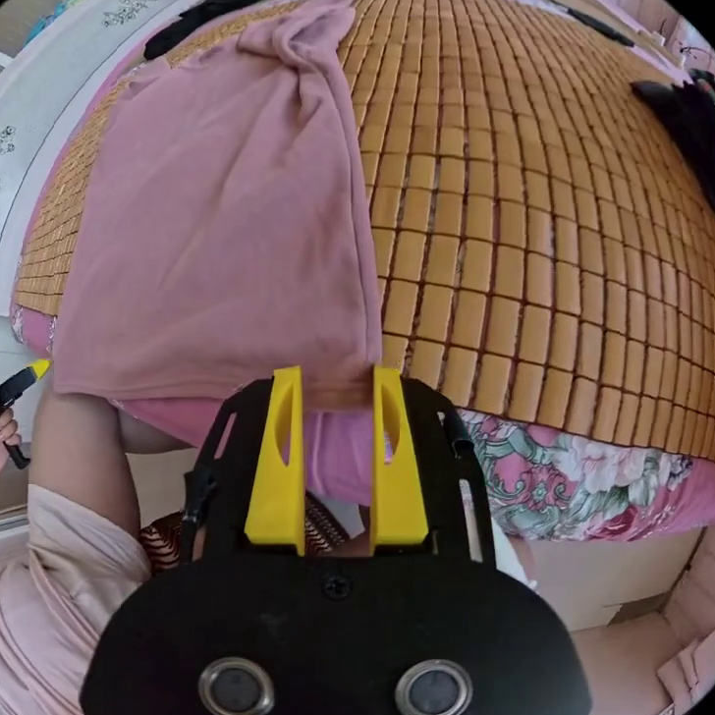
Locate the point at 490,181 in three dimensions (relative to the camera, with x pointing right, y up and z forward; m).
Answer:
(0.109, 0.141, 0.182)

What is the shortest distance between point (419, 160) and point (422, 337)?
15.2cm

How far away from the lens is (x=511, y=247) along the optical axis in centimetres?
17.8

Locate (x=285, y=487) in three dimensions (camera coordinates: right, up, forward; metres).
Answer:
(-0.019, -0.035, 0.067)

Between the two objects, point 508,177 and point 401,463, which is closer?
point 401,463

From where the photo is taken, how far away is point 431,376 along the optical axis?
0.178 metres

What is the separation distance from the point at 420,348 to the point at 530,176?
7.04 inches

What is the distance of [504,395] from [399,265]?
0.382 ft

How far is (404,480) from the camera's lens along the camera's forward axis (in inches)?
2.77

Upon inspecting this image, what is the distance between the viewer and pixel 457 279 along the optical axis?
0.185 metres

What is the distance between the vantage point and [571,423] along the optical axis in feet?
0.529

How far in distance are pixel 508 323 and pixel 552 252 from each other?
74mm

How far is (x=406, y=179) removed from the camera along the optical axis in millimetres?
199

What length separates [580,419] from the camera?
16.0 centimetres

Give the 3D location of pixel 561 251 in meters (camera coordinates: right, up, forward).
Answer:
(0.157, 0.081, 0.171)

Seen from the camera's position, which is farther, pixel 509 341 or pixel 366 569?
pixel 509 341

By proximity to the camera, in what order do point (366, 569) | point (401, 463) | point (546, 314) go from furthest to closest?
point (546, 314)
point (401, 463)
point (366, 569)

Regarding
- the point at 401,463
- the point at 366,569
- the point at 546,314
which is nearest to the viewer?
the point at 366,569

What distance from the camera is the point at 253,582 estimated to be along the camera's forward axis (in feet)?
0.131

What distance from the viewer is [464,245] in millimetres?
186

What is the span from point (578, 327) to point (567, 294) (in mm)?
26

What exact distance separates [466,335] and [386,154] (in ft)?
0.553
